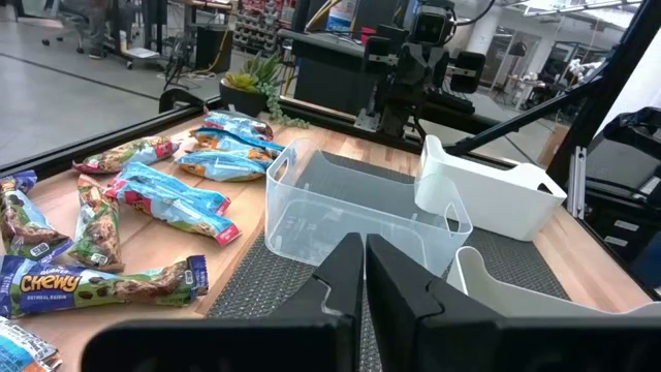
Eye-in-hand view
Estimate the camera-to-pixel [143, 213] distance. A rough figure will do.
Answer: 0.4 m
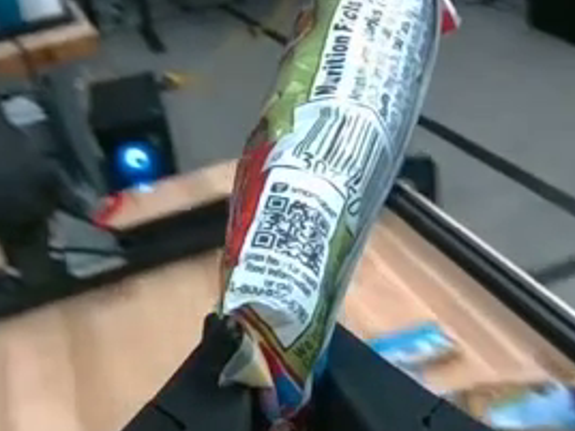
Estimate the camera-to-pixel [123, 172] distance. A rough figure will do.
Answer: 2.1 m
